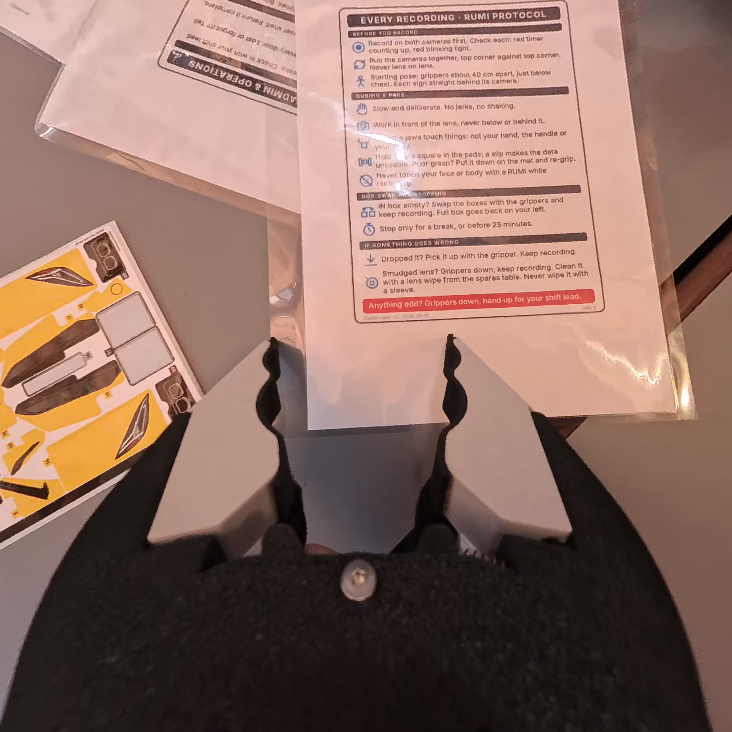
4.4 inches — is pixel 447,290 closer than that to the camera?
Answer:
no
What depth would a depth sensor at the camera report for pixel 652,611? No need to be exact.
Answer:
2 inches
which one closer to camera, pixel 279,111 or pixel 275,681?
Answer:
pixel 275,681
How far away from the viewer does pixel 20,357 sit? No need to be exact.
Answer:
6 inches
